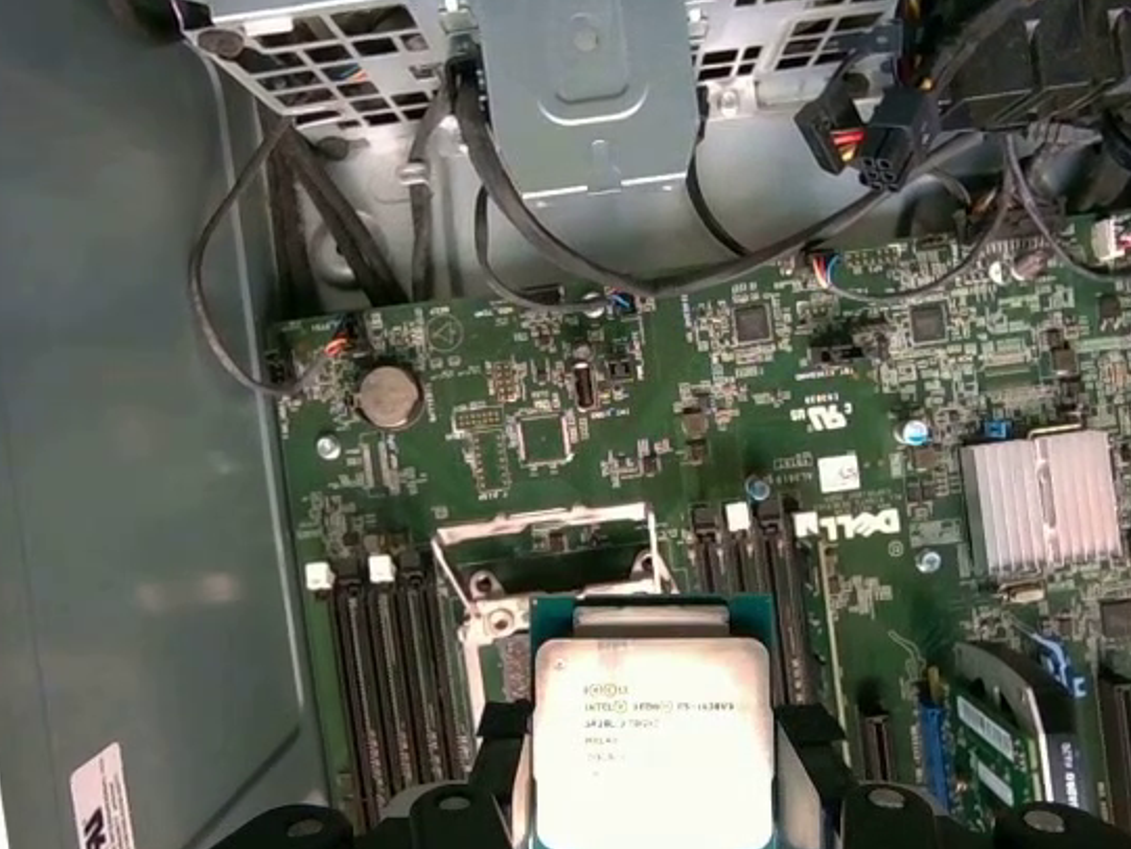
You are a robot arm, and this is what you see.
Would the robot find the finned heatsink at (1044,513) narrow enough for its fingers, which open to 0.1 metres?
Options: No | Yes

Yes

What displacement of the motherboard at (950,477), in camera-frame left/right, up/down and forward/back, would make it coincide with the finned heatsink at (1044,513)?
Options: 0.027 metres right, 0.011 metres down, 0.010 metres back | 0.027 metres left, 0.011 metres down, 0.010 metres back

0.027 metres right, 0.011 metres down, 0.010 metres back

